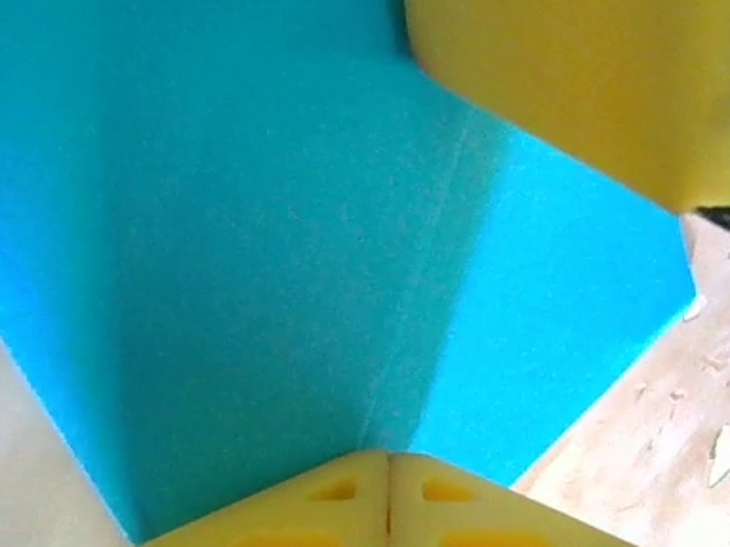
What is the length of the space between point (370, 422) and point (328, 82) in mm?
42

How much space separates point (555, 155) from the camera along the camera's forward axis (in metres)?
0.105

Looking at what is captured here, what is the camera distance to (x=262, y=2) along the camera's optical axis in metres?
0.072

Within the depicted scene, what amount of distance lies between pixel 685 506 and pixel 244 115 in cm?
12.8

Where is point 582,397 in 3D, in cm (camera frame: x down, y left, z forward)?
(2.0, -3.5, 12.3)

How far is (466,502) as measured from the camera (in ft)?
0.262

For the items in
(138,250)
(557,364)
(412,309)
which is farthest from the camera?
(557,364)

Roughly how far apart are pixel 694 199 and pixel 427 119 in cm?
3.5

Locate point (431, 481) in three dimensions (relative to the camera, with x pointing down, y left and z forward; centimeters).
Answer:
(2.3, -0.7, 8.5)

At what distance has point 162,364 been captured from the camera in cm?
7.5

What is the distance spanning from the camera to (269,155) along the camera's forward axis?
0.076 metres

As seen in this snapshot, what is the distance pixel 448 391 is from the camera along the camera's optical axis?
10.2cm

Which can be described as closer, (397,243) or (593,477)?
(397,243)

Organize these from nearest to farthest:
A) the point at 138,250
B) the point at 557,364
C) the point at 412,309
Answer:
the point at 138,250
the point at 412,309
the point at 557,364

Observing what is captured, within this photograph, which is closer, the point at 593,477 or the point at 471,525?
the point at 471,525

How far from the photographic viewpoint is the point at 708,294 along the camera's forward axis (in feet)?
0.466

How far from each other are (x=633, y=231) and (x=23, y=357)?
93mm

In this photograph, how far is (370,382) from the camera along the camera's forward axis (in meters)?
0.093

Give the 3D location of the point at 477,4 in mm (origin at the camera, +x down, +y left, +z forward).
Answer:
(-26, -11, 71)

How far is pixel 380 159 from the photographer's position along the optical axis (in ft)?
0.281

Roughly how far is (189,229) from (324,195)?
1.6 centimetres

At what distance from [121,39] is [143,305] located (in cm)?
2.5

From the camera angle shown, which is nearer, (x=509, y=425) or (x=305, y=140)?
(x=305, y=140)
